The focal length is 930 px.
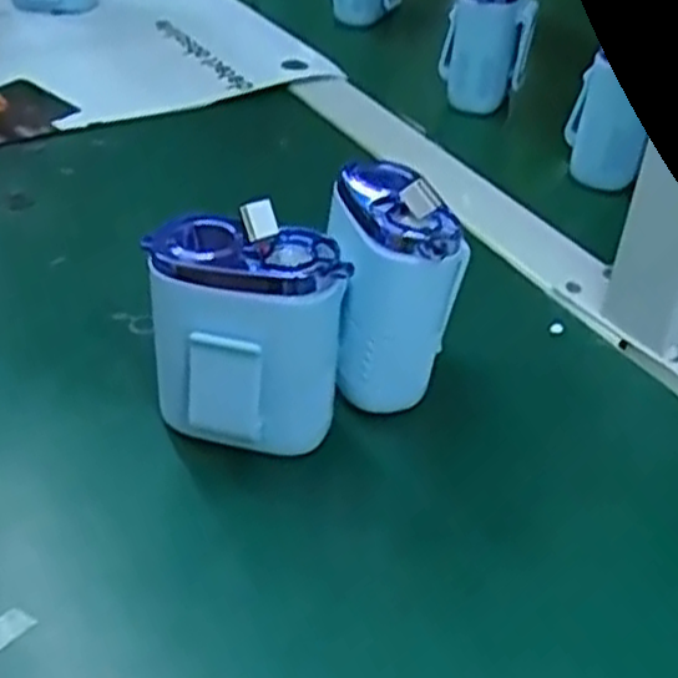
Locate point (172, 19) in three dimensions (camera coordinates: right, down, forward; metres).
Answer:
(-0.124, -0.238, 0.687)

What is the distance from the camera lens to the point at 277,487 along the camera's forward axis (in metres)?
0.350

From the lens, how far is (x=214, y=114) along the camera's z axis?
0.591 m

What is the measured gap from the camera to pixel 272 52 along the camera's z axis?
780mm

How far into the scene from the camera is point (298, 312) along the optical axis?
0.314m

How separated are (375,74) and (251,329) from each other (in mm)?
560

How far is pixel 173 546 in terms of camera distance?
326mm

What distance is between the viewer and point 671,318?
0.398 metres

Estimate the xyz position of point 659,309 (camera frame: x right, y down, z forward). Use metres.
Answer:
(0.137, -0.013, 0.400)

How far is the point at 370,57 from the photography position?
31.59 inches

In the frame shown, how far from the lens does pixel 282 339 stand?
318mm

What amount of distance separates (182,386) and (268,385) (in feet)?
0.108

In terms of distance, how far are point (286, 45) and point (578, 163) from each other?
0.337 meters

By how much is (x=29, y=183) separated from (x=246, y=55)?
304 mm

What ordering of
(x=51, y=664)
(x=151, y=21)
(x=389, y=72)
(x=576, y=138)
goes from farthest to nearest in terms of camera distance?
1. (x=389, y=72)
2. (x=151, y=21)
3. (x=576, y=138)
4. (x=51, y=664)

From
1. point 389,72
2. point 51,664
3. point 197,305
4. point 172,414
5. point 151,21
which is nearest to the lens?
point 51,664

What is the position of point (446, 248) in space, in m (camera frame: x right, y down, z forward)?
(0.039, -0.033, 0.335)

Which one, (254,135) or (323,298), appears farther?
(254,135)

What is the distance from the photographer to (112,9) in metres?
0.710

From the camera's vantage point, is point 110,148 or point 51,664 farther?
point 110,148

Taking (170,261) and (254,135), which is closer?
(170,261)

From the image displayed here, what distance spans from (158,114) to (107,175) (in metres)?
0.073

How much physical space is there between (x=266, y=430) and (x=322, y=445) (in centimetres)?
2.8
